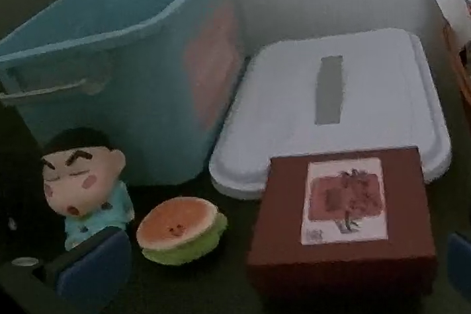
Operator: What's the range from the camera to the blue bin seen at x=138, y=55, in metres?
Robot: 0.342 metres from the camera.
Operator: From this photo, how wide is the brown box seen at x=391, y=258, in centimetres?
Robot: Best guess: 10.5 centimetres.
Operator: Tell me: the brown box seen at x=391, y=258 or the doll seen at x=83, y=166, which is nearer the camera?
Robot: The brown box.
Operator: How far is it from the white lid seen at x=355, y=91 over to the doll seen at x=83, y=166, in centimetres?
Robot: Roughly 25.7 centimetres.
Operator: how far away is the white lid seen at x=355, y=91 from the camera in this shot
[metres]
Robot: Its depth is about 0.466 metres.
